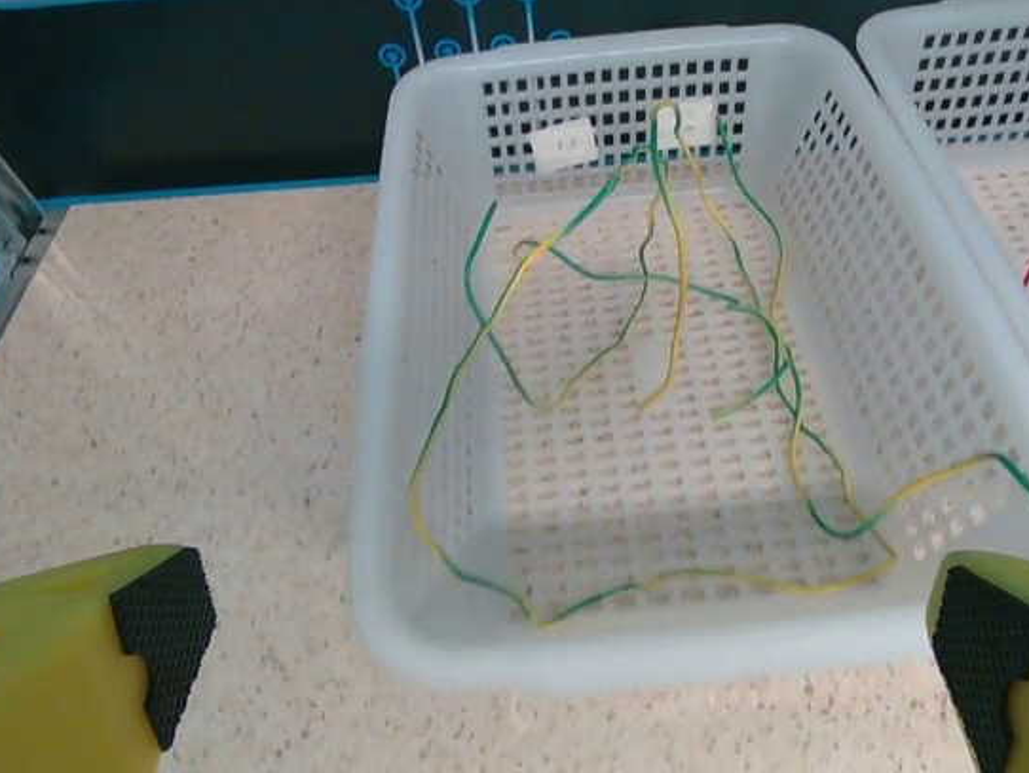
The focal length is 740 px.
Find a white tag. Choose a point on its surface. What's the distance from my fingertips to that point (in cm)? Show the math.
Where the fingertips would meet: pixel (562, 587), depth ≈ 9.3 cm
White tag: pixel (566, 145), depth ≈ 47.2 cm
Ahead = object depth − fingertip depth = 47.2 − 9.3 = 37.9 cm
Right of the fingertips ≈ 0.8 cm
Down from the fingertips ≈ -14.3 cm
Straight-line distance = √(ahead² + right² + down²) = √(37.9² + 0.8² + (-14.3)²) = 40.5 cm
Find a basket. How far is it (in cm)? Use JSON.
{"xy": [583, 498], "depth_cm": 37.0}
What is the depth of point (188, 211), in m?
0.53
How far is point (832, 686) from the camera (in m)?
0.32
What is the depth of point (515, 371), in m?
0.42
